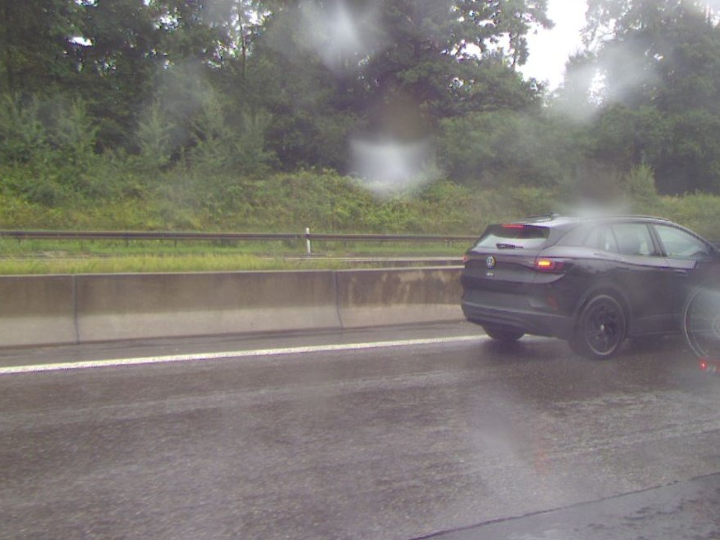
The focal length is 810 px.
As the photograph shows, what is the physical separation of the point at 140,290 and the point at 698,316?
6.51 meters

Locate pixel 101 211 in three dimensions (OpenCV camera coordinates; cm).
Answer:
(-1122, -244, 3507)

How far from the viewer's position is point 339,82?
58.6 metres

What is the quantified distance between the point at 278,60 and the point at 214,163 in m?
13.0

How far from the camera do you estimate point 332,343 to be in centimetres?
974

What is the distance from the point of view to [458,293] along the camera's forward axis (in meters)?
9.00

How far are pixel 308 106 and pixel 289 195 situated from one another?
12936 millimetres

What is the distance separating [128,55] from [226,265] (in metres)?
41.8

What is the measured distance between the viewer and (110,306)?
31.9 feet

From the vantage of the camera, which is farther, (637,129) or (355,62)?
(637,129)

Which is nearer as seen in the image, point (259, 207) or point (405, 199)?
point (259, 207)

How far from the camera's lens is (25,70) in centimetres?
4137

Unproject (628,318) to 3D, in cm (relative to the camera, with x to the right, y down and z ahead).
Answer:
(204, 35, 620)

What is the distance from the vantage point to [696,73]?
2500 inches

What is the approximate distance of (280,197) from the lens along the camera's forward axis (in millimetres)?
40257

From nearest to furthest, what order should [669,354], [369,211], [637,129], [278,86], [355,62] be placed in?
1. [669,354]
2. [369,211]
3. [278,86]
4. [355,62]
5. [637,129]

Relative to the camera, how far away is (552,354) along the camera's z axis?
8.77 metres

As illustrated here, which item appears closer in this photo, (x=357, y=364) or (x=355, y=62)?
(x=357, y=364)

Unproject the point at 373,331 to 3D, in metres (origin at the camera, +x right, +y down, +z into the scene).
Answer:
(0.18, 0.83, 11.54)

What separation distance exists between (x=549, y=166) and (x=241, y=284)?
52.7 meters

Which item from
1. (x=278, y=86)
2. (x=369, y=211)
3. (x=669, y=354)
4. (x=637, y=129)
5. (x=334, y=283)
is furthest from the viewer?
(x=637, y=129)

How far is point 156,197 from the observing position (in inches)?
1448

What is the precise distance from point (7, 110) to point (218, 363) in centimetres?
3719
